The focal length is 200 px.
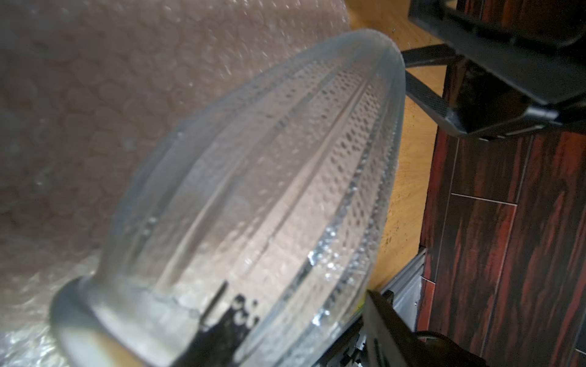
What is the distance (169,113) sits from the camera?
11.4 cm

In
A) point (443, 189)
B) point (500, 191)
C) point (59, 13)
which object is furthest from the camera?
point (443, 189)

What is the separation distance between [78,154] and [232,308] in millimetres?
97

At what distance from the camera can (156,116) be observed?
0.11m

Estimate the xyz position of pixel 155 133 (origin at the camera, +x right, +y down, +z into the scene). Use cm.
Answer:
(-7.6, -2.6, 11.1)

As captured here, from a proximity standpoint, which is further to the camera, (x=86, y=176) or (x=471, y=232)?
(x=471, y=232)

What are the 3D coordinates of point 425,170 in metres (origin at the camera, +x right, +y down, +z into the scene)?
(0.288, -0.029, 0.459)

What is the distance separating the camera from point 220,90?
0.426 feet

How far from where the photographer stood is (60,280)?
3.76 inches

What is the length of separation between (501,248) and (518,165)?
0.540ft

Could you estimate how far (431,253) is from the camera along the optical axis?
540 millimetres

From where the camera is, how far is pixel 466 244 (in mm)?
482

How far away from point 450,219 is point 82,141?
0.63m

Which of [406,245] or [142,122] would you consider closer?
[142,122]

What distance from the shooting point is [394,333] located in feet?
0.24

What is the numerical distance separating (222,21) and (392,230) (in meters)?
0.38

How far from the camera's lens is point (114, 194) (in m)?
0.10

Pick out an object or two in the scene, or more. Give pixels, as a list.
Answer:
- vase [269,190]
